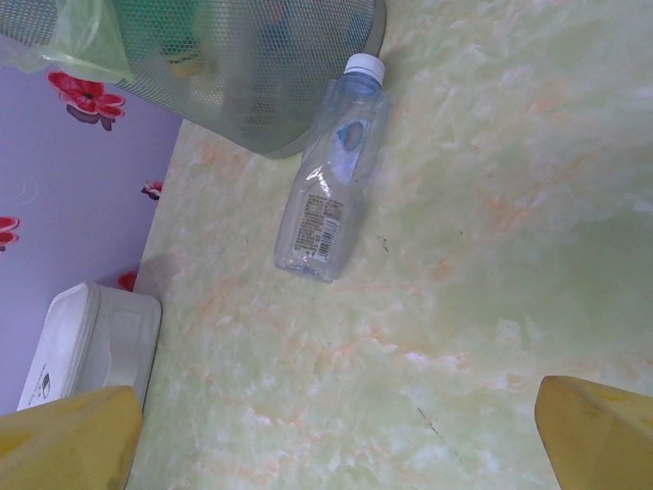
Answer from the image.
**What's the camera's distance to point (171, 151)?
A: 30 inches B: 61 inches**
A: 30 inches

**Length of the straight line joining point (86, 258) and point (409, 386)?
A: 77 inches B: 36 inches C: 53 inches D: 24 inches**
D: 24 inches

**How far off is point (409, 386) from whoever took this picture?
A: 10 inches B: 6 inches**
A: 10 inches

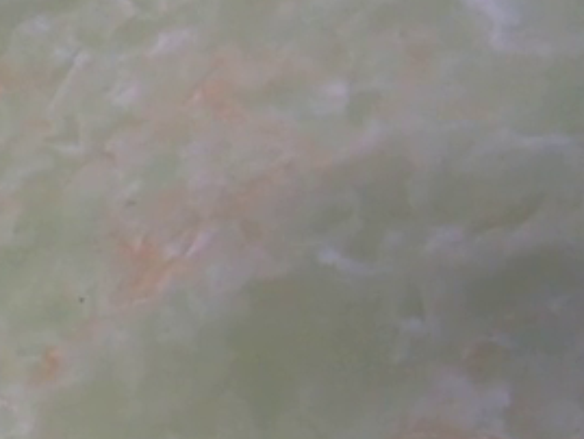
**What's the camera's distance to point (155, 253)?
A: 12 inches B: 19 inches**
A: 12 inches

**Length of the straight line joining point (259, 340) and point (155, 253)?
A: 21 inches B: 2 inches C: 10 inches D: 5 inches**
B: 2 inches

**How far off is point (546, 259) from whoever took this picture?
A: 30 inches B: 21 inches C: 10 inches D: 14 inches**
C: 10 inches

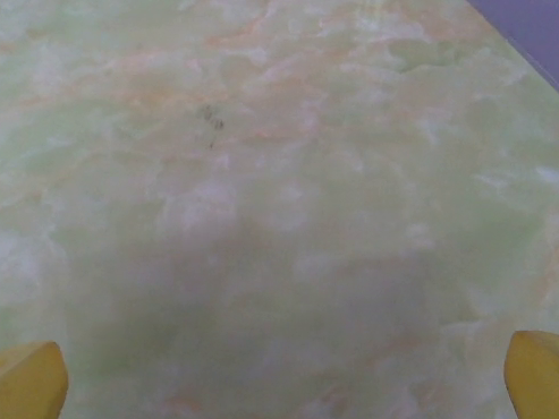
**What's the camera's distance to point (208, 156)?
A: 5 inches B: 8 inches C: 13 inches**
B: 8 inches

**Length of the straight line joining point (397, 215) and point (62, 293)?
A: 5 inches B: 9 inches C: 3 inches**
A: 5 inches

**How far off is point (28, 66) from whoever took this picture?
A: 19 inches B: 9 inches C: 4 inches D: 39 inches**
B: 9 inches

